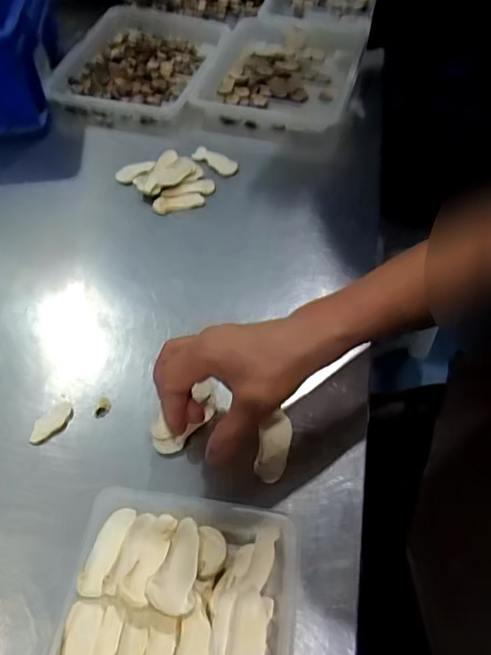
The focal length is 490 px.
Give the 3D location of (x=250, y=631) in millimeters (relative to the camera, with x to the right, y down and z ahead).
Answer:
(3, 189, 301)

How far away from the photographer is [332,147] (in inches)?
26.80

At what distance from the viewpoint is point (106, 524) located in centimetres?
33.7

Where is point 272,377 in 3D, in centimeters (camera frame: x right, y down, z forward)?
(1.8, 3.2, 31.8)

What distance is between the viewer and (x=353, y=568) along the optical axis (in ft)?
1.136

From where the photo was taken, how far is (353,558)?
0.349 meters

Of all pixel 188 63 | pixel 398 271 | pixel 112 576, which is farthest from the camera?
pixel 188 63

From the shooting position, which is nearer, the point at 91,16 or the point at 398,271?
the point at 398,271

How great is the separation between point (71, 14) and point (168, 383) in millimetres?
986

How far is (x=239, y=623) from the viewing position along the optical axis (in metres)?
0.303

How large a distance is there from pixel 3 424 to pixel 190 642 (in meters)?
0.331

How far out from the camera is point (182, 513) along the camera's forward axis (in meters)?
0.345

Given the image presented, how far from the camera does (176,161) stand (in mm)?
593

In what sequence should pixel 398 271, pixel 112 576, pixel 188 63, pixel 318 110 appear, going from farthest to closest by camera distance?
1. pixel 188 63
2. pixel 318 110
3. pixel 398 271
4. pixel 112 576

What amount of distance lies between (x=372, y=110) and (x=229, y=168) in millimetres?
235

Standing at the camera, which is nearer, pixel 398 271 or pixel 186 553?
pixel 186 553

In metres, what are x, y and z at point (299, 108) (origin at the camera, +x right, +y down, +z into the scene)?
(0.072, -0.294, 0.671)

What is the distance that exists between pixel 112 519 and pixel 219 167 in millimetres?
437

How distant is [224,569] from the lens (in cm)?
33.2

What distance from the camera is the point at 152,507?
13.69 inches

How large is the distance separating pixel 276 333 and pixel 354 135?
45.4cm

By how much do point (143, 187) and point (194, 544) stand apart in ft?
1.330

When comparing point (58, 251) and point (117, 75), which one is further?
point (117, 75)
